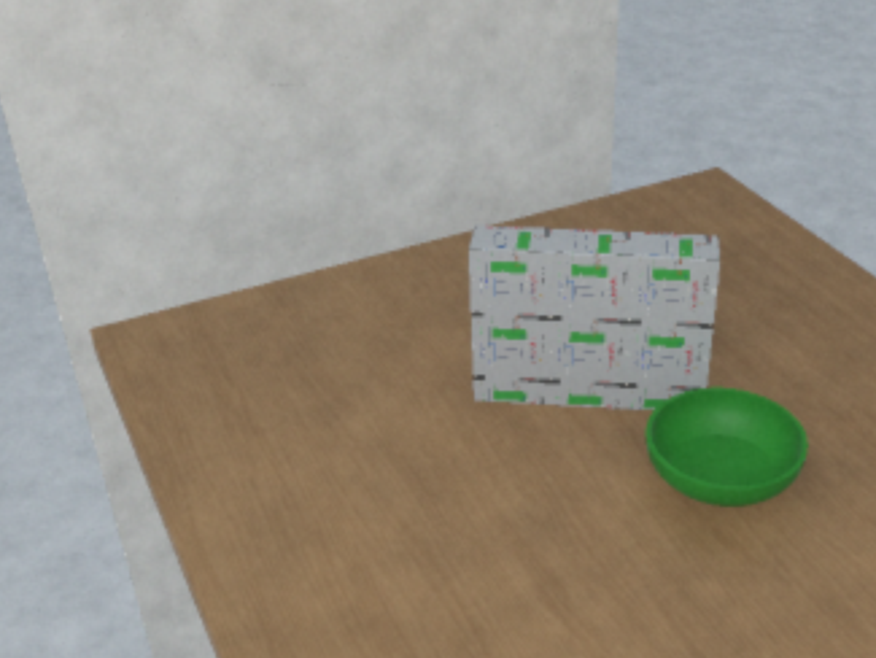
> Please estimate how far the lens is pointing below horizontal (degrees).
34°
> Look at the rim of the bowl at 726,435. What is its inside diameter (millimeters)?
107 mm
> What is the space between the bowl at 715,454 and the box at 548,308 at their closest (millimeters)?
11 mm
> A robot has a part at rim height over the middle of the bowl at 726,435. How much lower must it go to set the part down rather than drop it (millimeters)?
29 mm
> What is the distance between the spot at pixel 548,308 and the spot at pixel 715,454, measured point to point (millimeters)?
163 mm
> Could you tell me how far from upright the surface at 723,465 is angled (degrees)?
90°
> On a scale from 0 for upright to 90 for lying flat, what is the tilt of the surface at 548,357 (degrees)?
0°
